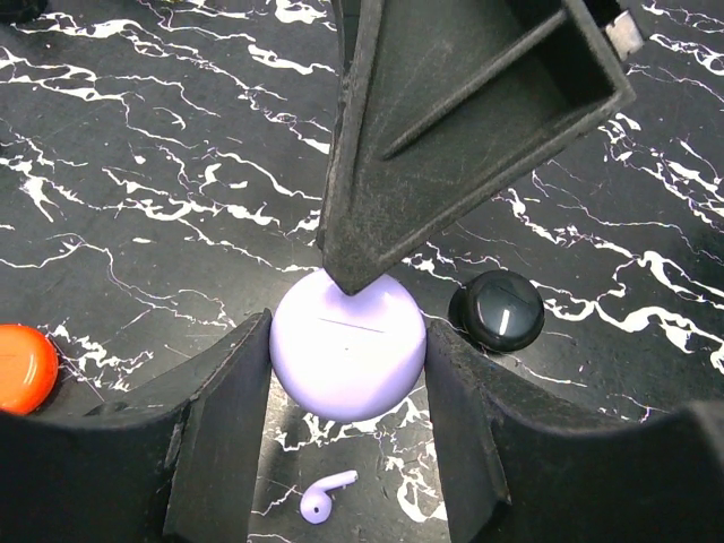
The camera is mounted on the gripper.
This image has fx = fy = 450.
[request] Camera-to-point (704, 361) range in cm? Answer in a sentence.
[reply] I'd say 27.3 centimetres.
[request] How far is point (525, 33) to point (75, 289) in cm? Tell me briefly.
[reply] ~26.0 centimetres
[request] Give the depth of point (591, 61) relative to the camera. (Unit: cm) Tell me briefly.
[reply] About 9.6 centimetres.
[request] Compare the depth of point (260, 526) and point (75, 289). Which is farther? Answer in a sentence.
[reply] Point (75, 289) lies farther out.
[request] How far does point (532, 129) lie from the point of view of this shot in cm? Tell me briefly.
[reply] Around 11.1 centimetres.
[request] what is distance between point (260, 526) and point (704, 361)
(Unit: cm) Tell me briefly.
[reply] Looks like 28.0 centimetres.
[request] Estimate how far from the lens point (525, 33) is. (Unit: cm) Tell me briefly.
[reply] About 10.6 centimetres from the camera.
